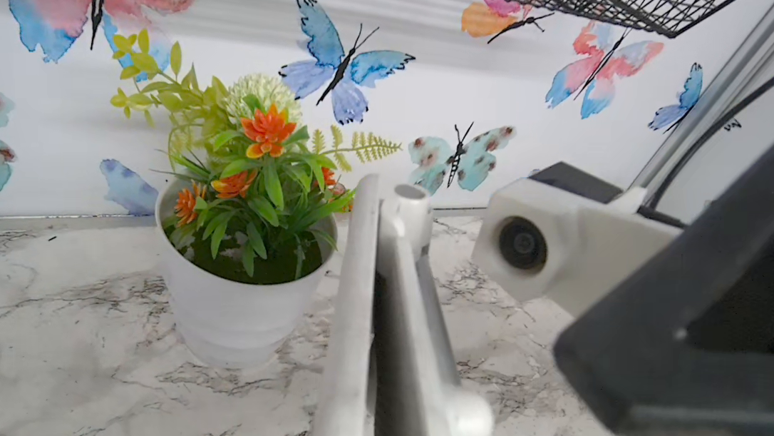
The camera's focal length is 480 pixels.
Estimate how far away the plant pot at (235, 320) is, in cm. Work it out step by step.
Actual size: about 10.3 cm
Edge pixels: (161, 258), (298, 322)
Size in pixels = sqrt((298 - 161)^2 + (322 - 258)^2) = 151 px
Depth = focal length * actual size / size in pixels = 480 * 10.3 / 151 = 32.7 cm
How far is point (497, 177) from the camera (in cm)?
65.6
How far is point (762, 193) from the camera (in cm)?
6.9
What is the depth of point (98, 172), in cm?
45.8
